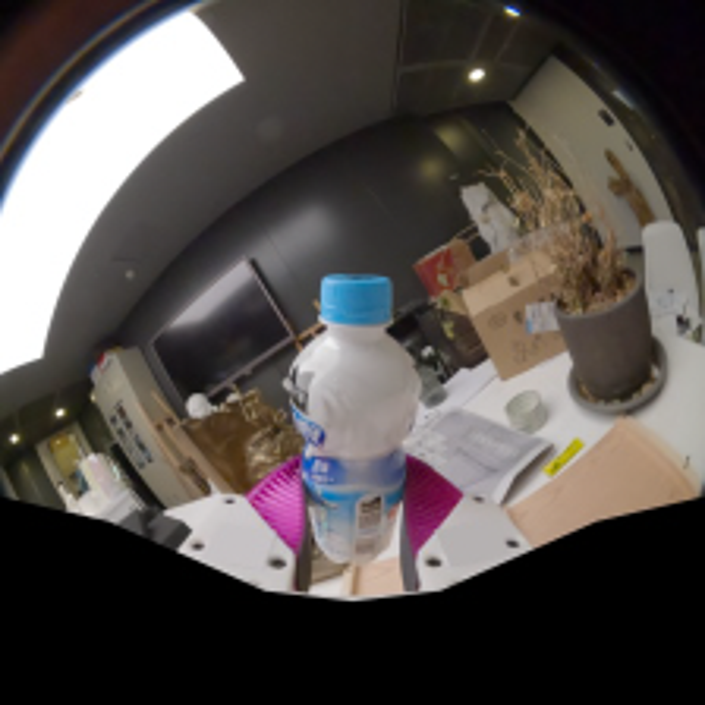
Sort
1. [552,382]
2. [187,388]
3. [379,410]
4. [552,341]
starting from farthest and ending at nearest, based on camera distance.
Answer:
[187,388]
[552,341]
[552,382]
[379,410]

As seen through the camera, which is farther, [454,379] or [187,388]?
[187,388]

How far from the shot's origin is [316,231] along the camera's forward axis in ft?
7.644

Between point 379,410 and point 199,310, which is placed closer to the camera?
point 379,410

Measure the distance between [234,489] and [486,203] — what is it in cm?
235.6

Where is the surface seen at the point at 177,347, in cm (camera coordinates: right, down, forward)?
(-183.9, -3.3, 244.2)

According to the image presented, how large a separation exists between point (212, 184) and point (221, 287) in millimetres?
998

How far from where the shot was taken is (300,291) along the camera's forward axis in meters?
2.414

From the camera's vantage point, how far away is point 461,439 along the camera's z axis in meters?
0.577

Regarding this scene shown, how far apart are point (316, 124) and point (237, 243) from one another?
1.359 m

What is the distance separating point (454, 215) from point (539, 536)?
8.735ft

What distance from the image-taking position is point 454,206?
2268 millimetres

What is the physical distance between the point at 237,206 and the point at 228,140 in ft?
3.366

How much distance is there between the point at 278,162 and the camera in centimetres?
201.4

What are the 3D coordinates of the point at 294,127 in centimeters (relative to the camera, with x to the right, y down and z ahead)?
(-48.0, -178.7, 159.8)

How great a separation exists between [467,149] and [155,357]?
421.2 cm

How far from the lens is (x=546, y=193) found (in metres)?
0.381

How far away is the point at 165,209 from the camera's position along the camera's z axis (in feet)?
5.041

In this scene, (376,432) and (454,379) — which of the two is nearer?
(376,432)

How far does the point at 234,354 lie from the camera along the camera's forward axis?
244.2cm

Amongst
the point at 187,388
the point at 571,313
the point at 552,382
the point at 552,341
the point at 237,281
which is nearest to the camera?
the point at 571,313

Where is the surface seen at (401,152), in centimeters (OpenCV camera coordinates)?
(47.1, -198.8, 219.3)

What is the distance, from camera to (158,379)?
258.6 centimetres
